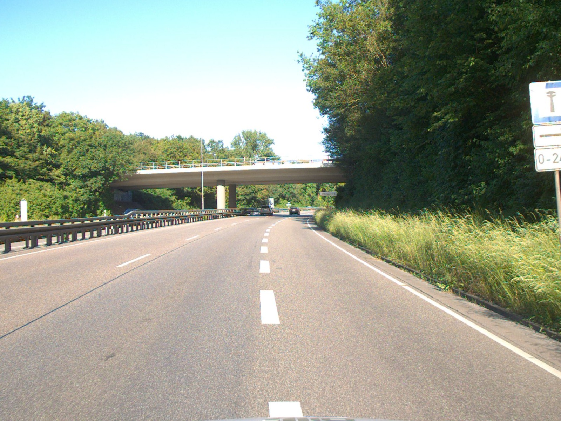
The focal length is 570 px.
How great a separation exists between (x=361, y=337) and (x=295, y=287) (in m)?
4.11

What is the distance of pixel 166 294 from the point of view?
990cm

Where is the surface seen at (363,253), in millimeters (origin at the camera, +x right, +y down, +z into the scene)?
(2871, 1401, 19570)

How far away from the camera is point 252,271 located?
44.4ft

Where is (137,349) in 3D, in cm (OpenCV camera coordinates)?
(-152, 141, 604)

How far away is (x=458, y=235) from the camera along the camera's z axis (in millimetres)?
10463

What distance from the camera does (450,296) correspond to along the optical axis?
10018 mm

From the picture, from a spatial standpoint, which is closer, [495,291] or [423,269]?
[495,291]

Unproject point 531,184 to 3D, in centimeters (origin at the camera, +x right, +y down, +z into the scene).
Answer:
(683, -69, 1545)

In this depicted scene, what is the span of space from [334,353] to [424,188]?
67.1 ft

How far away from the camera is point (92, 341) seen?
6.39 meters

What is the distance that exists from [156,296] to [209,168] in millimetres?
69184

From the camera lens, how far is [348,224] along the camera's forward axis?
26263 mm

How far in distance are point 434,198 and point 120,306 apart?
61.8 feet

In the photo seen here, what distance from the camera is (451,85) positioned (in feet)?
62.4

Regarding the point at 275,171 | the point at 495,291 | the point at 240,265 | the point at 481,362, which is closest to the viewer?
the point at 481,362

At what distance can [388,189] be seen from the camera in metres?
34.4

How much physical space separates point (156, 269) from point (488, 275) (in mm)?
7690

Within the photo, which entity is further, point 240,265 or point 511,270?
point 240,265

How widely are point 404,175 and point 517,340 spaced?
21990mm

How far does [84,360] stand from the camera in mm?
5671

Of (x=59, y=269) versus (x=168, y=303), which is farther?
(x=59, y=269)

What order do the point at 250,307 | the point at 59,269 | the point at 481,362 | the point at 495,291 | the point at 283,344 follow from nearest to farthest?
the point at 481,362 → the point at 283,344 → the point at 250,307 → the point at 495,291 → the point at 59,269
